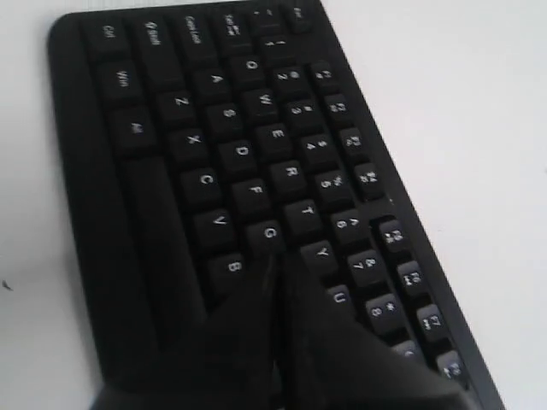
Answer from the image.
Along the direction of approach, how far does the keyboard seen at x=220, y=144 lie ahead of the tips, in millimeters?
Around 79 mm to go.
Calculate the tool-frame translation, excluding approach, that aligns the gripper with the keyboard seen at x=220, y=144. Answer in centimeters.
Move the gripper 2.3 cm to the left and 2.7 cm up.
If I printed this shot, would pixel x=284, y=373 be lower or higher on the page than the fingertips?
In the shot, pixel x=284, y=373 appears lower than the fingertips.
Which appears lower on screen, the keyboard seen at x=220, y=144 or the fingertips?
The fingertips are lower in the frame.
